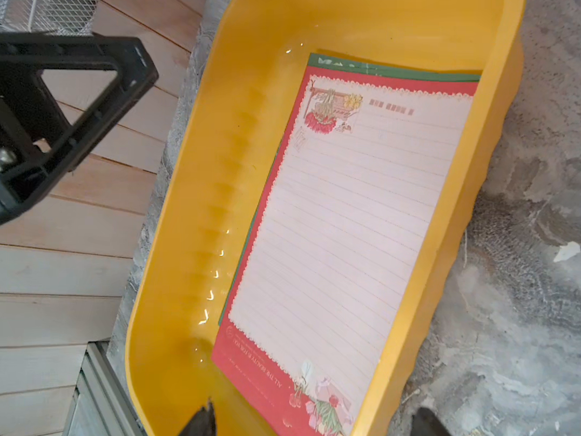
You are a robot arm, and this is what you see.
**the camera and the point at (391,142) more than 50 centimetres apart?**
No

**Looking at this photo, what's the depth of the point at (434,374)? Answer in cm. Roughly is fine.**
About 21 centimetres

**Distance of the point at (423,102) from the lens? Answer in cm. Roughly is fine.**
About 24 centimetres

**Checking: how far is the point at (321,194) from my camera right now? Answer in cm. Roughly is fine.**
About 29 centimetres

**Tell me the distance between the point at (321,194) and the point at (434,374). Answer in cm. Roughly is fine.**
About 14 centimetres

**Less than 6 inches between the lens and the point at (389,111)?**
No

